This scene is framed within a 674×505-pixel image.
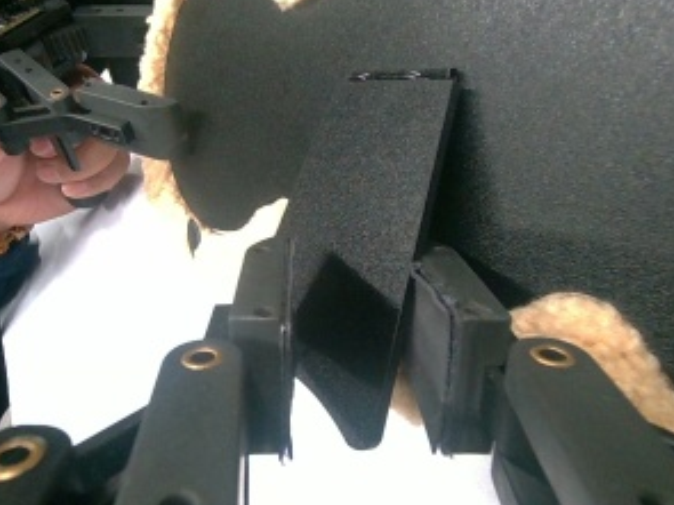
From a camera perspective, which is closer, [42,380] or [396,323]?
[396,323]

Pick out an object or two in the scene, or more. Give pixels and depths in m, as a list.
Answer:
- backing [608,145]: 0.111 m
- black strap [368,282]: 0.099 m

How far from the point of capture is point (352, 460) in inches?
5.25

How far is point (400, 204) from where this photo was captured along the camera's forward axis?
0.336 ft

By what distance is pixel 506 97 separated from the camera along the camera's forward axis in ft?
0.407

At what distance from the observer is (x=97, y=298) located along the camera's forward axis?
0.811ft

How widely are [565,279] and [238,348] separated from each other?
73 mm

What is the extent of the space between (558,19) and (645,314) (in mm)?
69

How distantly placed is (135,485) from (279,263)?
0.050 meters

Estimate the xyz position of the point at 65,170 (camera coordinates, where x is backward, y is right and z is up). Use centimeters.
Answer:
(-24.3, -13.9, 4.2)

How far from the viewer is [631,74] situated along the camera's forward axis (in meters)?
0.109

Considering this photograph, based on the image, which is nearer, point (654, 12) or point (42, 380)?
point (654, 12)

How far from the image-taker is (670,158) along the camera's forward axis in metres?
0.104

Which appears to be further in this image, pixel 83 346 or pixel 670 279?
pixel 83 346

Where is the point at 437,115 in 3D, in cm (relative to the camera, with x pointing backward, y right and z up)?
(-10.9, 2.2, 3.0)

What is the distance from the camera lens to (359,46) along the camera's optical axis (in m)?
0.152

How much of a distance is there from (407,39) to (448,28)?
12 millimetres

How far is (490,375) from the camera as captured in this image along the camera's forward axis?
0.254 feet
